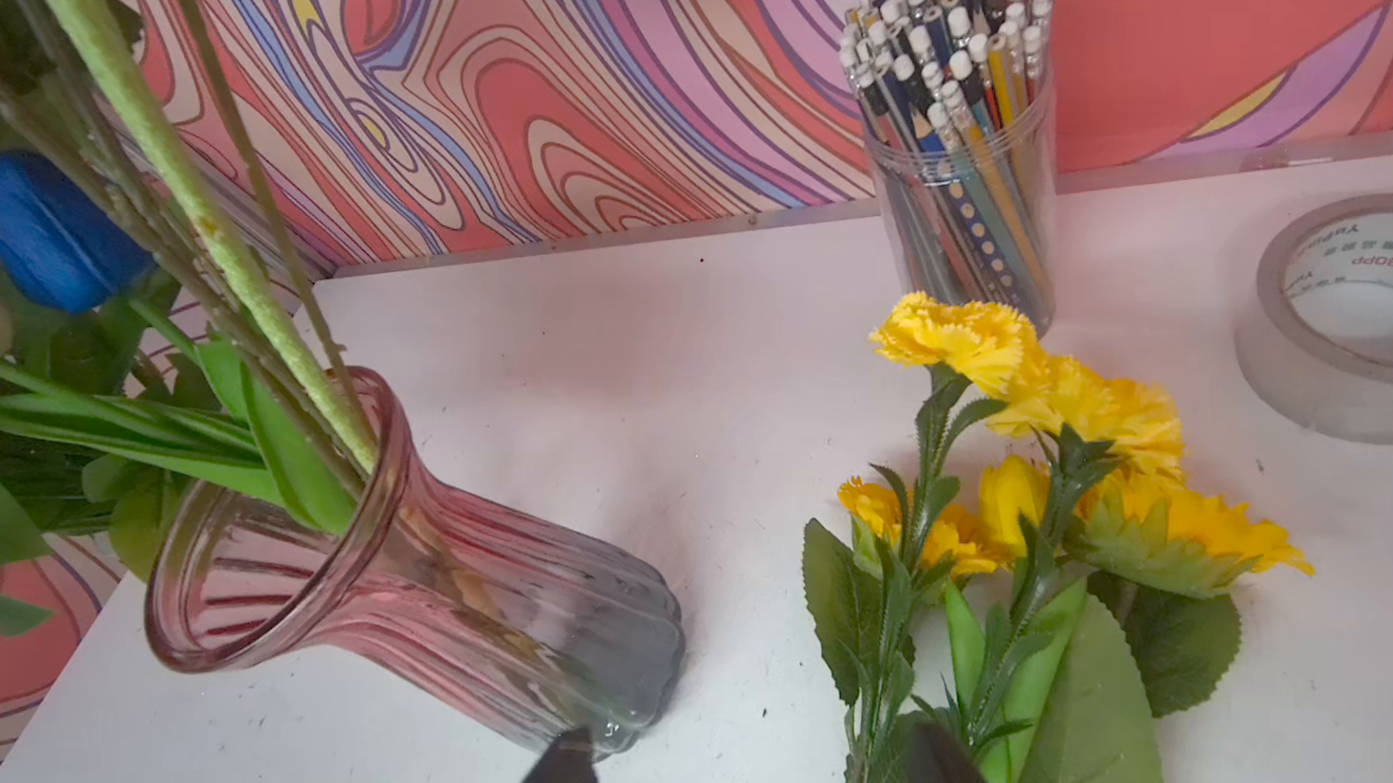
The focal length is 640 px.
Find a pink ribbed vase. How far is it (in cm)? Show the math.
Position in the image: (522, 618)
Endpoints: (182, 500), (678, 607)
Span in pixels = sqrt((678 - 182)**2 + (607 - 500)**2) = 507 px
Real span ~ 21.9 cm
Depth = focal length * real span / span in pixels = 640 * 21.9 / 507 = 27.6 cm
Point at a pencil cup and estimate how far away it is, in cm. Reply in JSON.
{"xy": [965, 199], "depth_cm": 29.3}
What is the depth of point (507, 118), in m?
0.56
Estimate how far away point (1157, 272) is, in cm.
37.3
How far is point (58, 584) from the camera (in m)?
0.61
